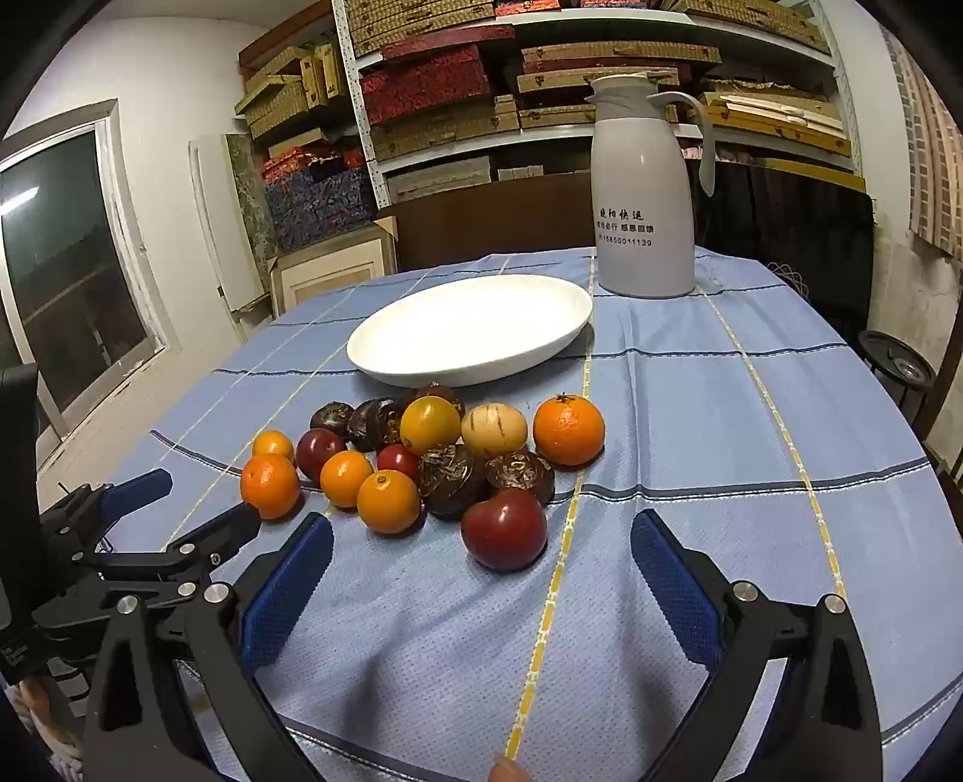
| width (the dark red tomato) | 4 centimetres. |
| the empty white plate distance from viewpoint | 42 centimetres. |
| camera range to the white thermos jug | 35 centimetres. |
